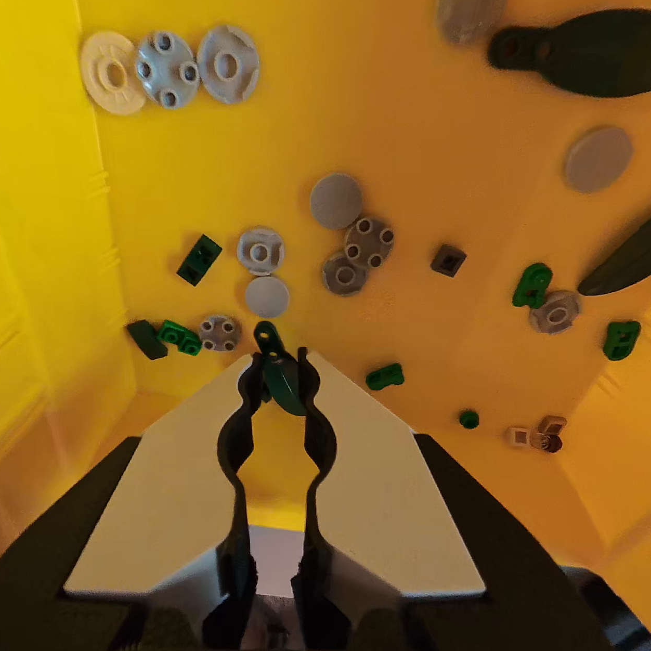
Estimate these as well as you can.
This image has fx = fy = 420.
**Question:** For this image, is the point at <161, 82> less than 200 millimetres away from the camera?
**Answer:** yes

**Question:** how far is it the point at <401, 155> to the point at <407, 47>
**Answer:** 24 millimetres

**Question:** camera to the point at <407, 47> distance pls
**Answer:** 120 millimetres

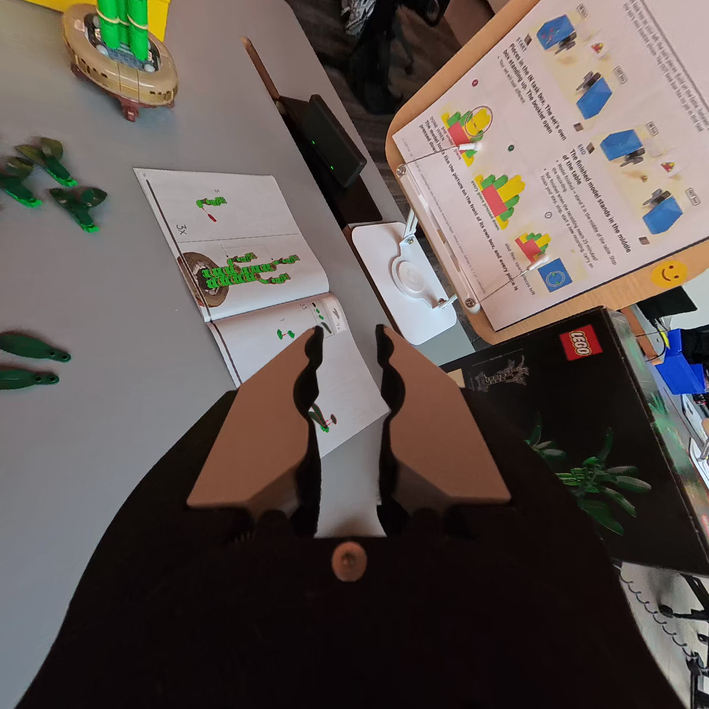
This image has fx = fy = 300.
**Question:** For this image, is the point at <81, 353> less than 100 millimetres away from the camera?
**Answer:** no

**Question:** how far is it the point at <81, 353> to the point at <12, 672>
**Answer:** 216 millimetres

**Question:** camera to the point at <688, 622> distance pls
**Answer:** 2105 millimetres

